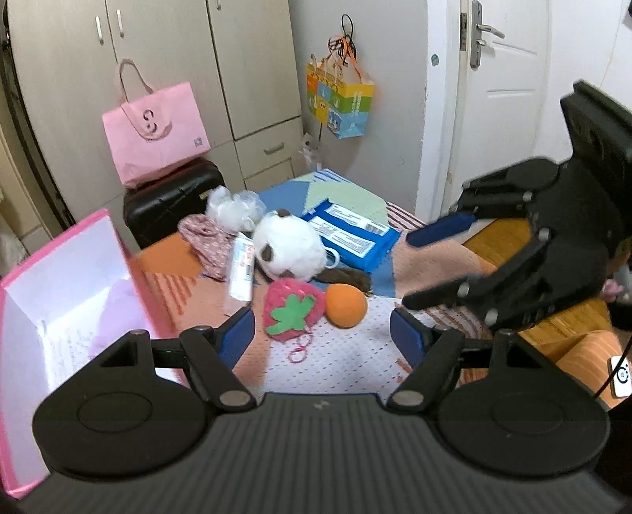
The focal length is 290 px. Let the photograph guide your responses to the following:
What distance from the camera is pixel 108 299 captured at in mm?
287

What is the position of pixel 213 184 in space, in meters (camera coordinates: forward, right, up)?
(0.885, -0.337, 0.189)

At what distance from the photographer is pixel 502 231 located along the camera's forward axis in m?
1.332

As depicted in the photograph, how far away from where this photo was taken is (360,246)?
34.6cm

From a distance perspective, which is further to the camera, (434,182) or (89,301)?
(434,182)

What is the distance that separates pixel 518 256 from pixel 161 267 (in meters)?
0.407

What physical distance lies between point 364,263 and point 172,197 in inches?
28.12

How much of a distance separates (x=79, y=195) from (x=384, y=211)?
99.0 cm

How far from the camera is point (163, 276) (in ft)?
1.172

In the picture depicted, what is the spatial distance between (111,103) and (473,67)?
3.747 ft

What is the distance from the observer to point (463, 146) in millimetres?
873

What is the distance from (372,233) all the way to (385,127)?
65.6 cm

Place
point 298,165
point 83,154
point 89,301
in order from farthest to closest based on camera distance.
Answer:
point 298,165 → point 83,154 → point 89,301

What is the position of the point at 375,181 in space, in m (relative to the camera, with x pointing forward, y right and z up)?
(1.067, 0.206, 0.234)

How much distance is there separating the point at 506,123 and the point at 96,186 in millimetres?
1550

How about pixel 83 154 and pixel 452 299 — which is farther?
pixel 83 154

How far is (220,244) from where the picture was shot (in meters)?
0.341

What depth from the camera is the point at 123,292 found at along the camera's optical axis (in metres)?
0.289

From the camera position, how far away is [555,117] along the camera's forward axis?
102.3 cm

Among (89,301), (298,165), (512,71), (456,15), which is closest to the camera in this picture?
(89,301)

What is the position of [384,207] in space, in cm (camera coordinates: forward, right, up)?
(43.7, 9.9, 5.5)

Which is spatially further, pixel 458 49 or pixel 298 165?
pixel 298 165

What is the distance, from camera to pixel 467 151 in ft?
2.952
